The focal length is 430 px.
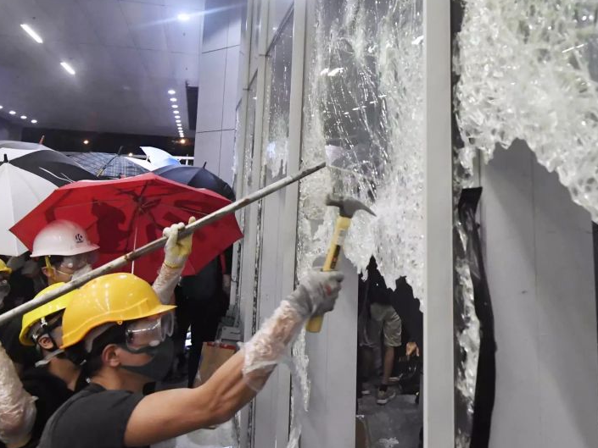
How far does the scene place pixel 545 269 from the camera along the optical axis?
70cm

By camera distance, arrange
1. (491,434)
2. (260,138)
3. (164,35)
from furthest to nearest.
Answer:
(164,35)
(260,138)
(491,434)

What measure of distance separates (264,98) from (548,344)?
2.48m

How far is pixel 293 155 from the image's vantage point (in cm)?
172

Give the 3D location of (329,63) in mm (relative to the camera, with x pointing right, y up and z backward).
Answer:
(103, 553, -1485)

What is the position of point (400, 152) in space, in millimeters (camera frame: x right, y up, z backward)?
(220, 155, -950)

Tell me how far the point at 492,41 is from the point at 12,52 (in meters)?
9.24

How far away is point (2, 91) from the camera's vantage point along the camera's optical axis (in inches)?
392

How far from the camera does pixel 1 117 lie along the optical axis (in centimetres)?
1253

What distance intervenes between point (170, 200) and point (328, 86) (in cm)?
115

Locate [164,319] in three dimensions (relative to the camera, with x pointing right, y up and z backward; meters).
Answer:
(-0.41, -0.29, -1.30)

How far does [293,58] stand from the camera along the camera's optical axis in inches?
70.2

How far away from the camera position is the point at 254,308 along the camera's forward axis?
2.87m

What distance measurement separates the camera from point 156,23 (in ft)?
20.7

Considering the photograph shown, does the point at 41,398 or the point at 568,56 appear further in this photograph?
the point at 41,398

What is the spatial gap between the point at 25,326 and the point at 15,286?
4.97 ft

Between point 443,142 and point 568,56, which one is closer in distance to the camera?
point 568,56

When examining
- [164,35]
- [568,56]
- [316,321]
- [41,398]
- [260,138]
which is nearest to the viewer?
[568,56]

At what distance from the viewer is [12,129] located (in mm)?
13193

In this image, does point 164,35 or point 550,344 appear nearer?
point 550,344

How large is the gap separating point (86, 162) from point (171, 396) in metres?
5.19

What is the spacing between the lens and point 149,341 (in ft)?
4.08

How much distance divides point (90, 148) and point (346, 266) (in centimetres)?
1413
